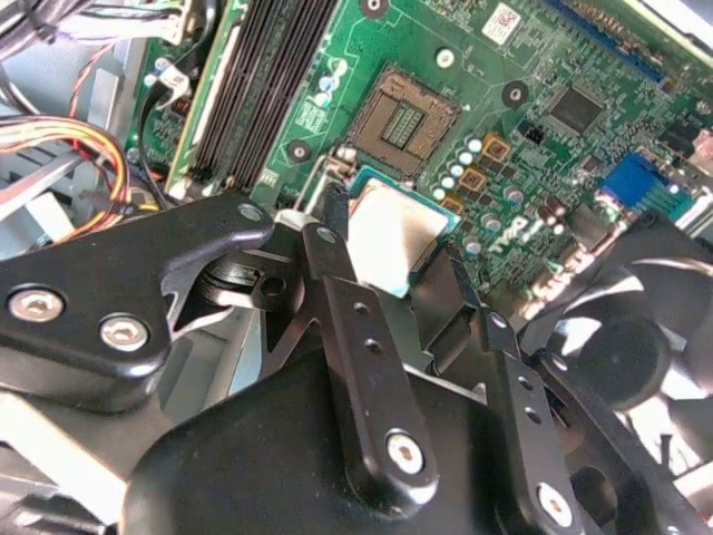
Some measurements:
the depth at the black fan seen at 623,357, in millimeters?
160 millimeters

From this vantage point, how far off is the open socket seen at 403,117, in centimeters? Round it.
21 centimeters

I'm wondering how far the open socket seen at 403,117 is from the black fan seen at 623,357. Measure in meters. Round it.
0.14 meters

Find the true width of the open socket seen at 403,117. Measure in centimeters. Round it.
4 centimeters

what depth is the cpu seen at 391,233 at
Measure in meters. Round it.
0.15 meters

